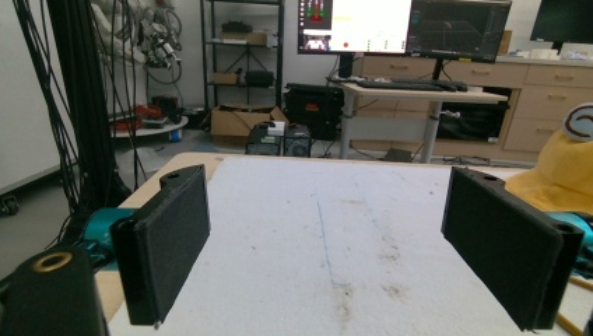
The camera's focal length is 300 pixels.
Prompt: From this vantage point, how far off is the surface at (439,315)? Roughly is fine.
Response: 19 centimeters.

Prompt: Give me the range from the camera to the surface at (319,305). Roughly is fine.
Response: 20 centimeters.

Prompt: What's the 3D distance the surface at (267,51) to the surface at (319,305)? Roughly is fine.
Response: 323 centimeters.

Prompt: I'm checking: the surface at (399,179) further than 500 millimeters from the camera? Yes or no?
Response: No.

